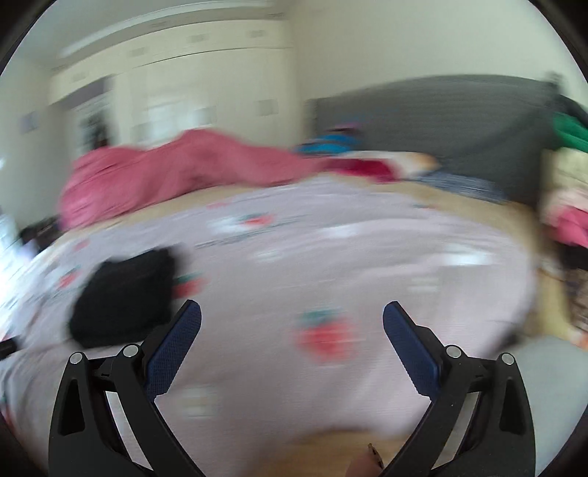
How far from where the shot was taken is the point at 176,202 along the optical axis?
104.7 centimetres

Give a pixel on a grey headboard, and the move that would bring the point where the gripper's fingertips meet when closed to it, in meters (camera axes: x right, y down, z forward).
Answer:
(441, 125), offset (0.780, -0.643, 0.744)

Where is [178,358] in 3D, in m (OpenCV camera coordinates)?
(-0.048, 0.050, 0.077)

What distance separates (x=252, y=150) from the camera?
4.128 ft

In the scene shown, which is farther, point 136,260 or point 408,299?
point 136,260

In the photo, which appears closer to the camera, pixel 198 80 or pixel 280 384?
pixel 280 384

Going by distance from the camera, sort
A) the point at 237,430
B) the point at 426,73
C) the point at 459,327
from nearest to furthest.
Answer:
the point at 237,430, the point at 459,327, the point at 426,73

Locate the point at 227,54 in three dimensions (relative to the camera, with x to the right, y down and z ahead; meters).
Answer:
(-0.828, -2.398, 2.073)

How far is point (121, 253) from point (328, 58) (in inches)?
100.55

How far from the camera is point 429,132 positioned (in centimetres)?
95.7

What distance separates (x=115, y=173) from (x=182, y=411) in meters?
1.388

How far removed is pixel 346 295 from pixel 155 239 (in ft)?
1.768

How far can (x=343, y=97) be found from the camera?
1599 mm

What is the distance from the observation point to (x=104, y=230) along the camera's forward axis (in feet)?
2.270

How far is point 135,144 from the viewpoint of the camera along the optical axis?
81.59 inches

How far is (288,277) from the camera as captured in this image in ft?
1.114

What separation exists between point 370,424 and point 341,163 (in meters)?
1.307

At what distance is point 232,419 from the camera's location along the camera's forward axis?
14.9cm
